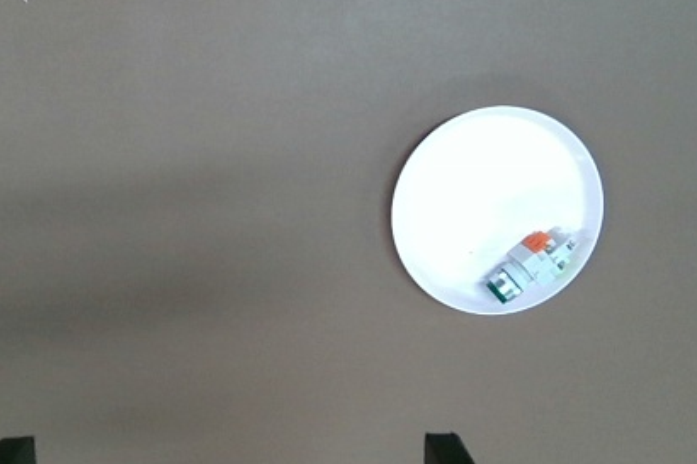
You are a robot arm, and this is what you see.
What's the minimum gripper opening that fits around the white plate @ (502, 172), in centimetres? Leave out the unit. 18.4
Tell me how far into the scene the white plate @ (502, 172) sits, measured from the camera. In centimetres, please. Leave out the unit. 57.6
